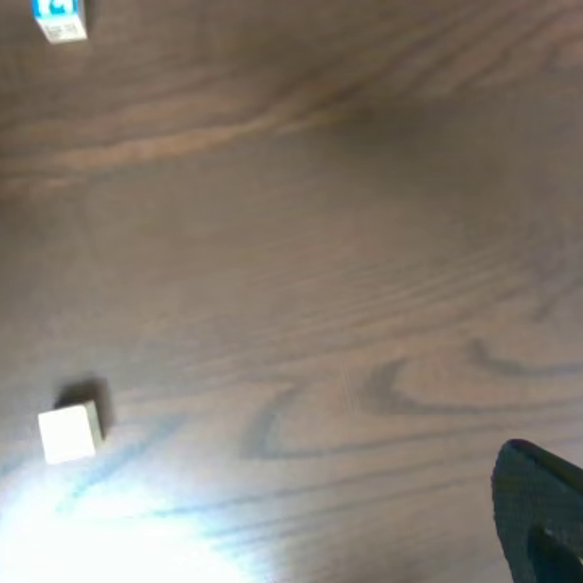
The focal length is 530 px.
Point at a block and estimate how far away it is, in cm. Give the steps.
Pixel: (68, 426)
Opposite edges: (65, 407), (76, 459)
Size in pixels = √((76 − 65)² + (459 − 407)²) = 53 px
Physical size ≈ 3.4 cm
Depth = focal length × physical size / size in pixels = 530 × 3.4 / 53 = 34.0 cm
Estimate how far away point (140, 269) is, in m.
0.372
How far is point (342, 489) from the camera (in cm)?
36.2
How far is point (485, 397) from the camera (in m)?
0.370
